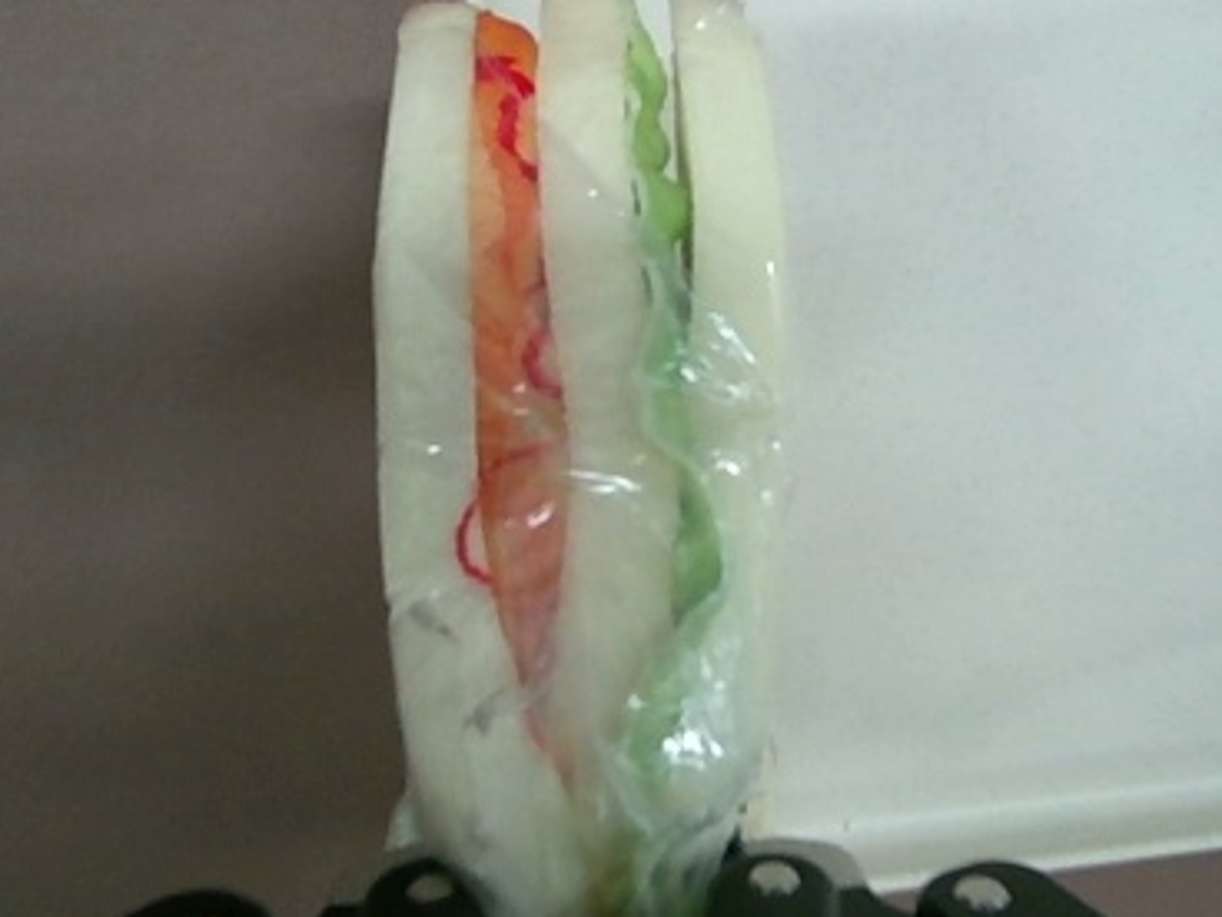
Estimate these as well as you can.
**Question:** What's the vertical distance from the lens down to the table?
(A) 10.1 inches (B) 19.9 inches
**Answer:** A

